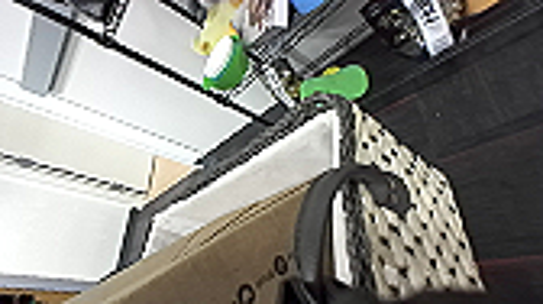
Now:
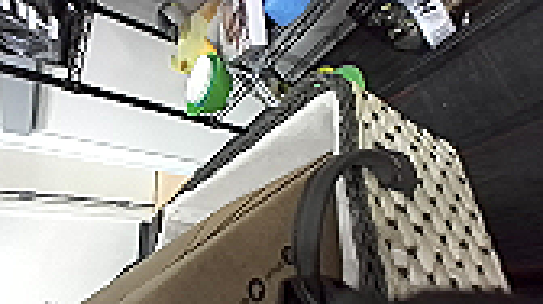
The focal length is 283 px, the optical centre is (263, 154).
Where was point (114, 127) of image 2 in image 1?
[126, 103]
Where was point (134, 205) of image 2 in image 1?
[127, 190]
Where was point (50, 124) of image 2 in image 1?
[67, 88]
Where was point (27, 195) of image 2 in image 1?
[24, 163]
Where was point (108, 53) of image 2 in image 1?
[136, 27]
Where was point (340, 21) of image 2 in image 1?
[353, 30]
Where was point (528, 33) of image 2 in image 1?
[517, 58]
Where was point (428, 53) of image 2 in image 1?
[427, 62]
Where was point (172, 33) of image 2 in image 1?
[200, 16]
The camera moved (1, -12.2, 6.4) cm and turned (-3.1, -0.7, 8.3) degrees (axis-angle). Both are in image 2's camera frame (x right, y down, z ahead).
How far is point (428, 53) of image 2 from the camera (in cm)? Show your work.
Match in image 1: (427, 62)
Lens distortion: small
Without the rotation = (427, 62) rotated by (3.1, 0.7, -8.3) degrees = (419, 20)
Shift in y = 20 - 53 = -33 px
Pixels from centre = 20 - 154 = -134 px
Depth = (focal length * move down - pixels from centre * move ahead) / shift = (283 * (-12.2) - (-134) * 6.4) / (-33) = (-3452.6 - (-857.6)) / (-33) = -2595 / (-33) = 78.6 cm
